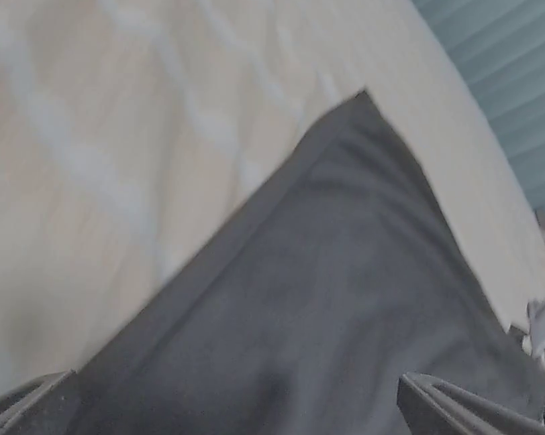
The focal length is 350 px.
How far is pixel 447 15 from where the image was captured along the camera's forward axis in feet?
4.108

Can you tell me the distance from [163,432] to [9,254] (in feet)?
0.266

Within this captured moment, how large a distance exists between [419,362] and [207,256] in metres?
0.189

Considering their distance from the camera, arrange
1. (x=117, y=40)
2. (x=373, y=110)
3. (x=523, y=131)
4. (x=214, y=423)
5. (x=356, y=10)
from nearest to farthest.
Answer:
(x=214, y=423), (x=117, y=40), (x=373, y=110), (x=356, y=10), (x=523, y=131)

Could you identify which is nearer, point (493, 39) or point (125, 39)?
point (125, 39)

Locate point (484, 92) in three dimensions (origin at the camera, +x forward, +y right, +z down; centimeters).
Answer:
(136.0, 94.0, -53.9)

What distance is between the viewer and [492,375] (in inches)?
13.48

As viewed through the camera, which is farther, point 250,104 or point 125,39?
point 250,104

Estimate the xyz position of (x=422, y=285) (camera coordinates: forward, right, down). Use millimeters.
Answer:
(275, 124, 55)

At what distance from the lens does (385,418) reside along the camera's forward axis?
0.639 ft

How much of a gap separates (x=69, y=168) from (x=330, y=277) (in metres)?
0.146

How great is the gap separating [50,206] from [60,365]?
0.180ft

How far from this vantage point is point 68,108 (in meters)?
0.123

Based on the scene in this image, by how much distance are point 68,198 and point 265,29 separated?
8.26 inches

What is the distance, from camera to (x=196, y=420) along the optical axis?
11.7cm

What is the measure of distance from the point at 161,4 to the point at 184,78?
56 mm

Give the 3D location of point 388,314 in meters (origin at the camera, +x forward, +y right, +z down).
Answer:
(0.228, 0.080, 0.066)

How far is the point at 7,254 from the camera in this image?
0.093 meters

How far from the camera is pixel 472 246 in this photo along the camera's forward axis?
433mm

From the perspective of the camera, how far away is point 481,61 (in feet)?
4.254

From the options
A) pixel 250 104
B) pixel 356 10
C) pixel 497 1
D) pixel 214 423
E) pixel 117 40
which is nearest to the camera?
pixel 214 423

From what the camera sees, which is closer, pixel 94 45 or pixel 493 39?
pixel 94 45

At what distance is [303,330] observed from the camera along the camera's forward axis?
0.170m
